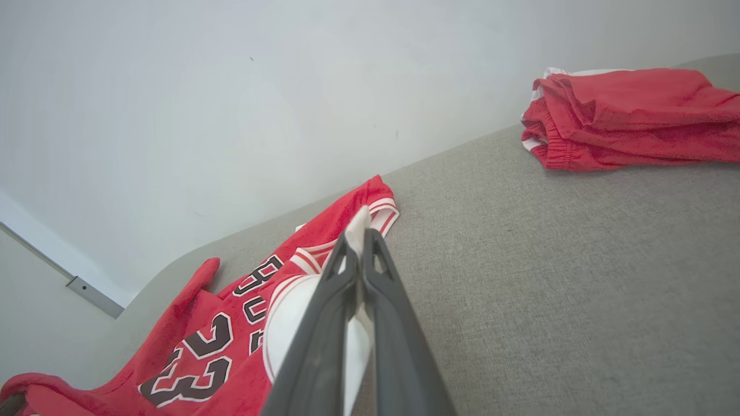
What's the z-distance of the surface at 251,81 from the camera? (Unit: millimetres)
523 mm.
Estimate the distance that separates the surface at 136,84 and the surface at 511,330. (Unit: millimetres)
752 mm.
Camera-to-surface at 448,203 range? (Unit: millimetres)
283 mm.
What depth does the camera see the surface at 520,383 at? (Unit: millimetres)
148 mm.
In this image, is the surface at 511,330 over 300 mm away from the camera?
Nope.
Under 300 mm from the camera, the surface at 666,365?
Yep.
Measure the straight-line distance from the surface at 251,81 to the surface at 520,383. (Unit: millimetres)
581 mm.
